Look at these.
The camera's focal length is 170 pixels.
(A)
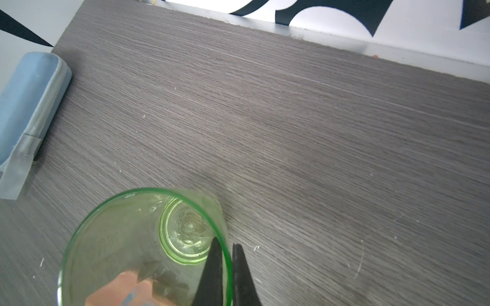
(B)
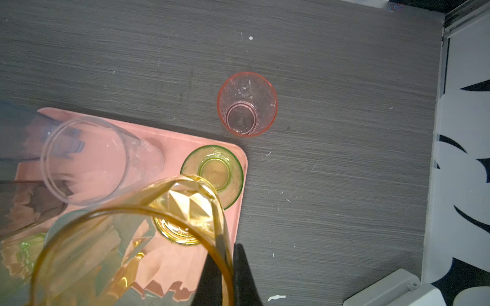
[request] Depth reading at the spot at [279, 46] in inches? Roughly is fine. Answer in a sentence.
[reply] The spot at [279, 46] has a depth from the camera of 13 in.
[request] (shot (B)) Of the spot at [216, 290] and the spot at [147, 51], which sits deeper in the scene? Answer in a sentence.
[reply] Between the spot at [216, 290] and the spot at [147, 51], the one lying at greater depth is the spot at [147, 51].
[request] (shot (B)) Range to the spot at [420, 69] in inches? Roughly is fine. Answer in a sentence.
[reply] The camera is separated from the spot at [420, 69] by 14 in.
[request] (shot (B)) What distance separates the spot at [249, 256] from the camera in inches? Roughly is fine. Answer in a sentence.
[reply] The spot at [249, 256] is at a depth of 12 in.
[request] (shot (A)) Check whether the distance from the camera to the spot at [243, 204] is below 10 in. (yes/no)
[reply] Yes
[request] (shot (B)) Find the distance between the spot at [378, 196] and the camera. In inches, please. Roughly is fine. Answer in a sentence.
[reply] Relative to the camera, the spot at [378, 196] sits at a depth of 13 in.
